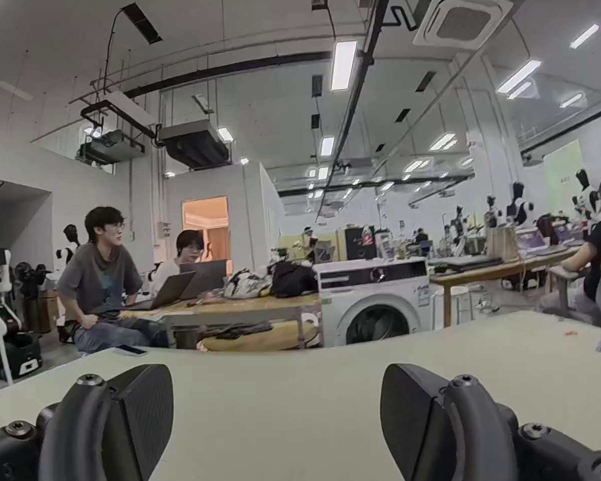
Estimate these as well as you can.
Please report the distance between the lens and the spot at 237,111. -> 773 cm
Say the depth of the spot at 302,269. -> 146 cm
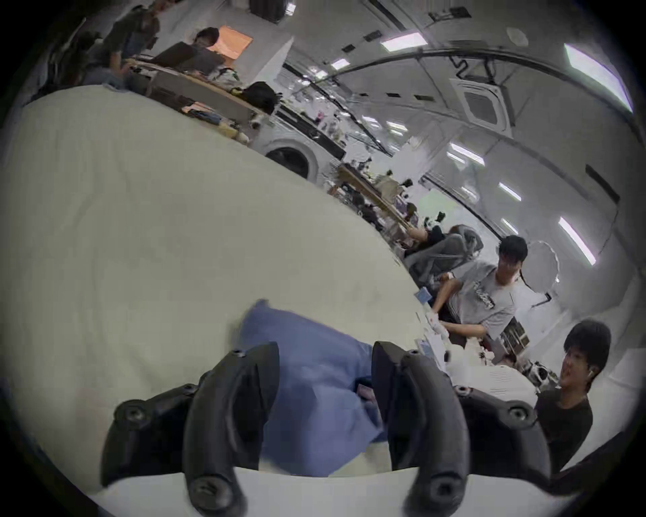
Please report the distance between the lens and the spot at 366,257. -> 69 cm
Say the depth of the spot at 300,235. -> 45 cm
